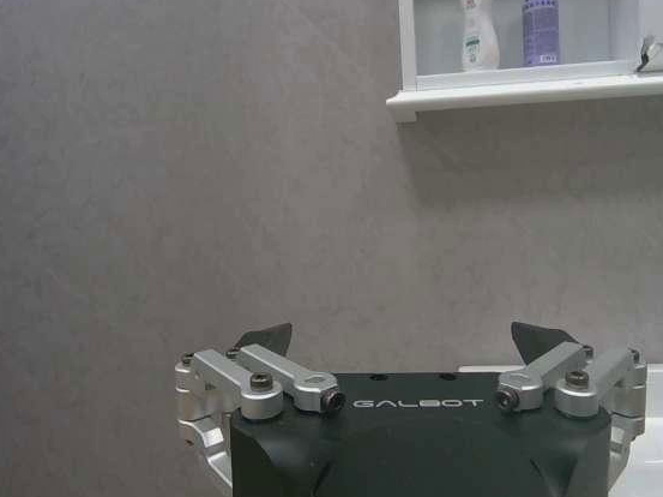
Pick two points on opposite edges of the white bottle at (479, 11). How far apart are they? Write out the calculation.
Physical size ≈ 3.7 cm
Opposite edges: (463, 11), (493, 11)
Size in the image = 493 − 463 = 30 px
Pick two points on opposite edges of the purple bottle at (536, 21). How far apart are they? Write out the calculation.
Physical size ≈ 4.2 cm
Opposite edges: (523, 21), (558, 21)
Size in the image = 558 − 523 = 35 px
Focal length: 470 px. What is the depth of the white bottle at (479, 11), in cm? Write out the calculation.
Distance = focal length × physical size / size in the image = 470 × 3.7 / 30 = 58.0 cm
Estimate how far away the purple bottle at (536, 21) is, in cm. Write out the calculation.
Distance = focal length × physical size / size in the image = 470 × 4.2 / 35 = 56.4 cm
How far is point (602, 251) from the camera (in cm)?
66.3
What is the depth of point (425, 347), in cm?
70.7
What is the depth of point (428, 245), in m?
0.694
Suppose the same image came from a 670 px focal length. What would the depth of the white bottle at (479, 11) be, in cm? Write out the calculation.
Distance = focal length × physical size / size in the image = 670 × 3.7 / 30 = 82.6 cm
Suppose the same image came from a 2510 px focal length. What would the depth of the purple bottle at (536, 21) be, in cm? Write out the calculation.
Distance = focal length × physical size / size in the image = 2510 × 4.2 / 35 = 301.2 cm
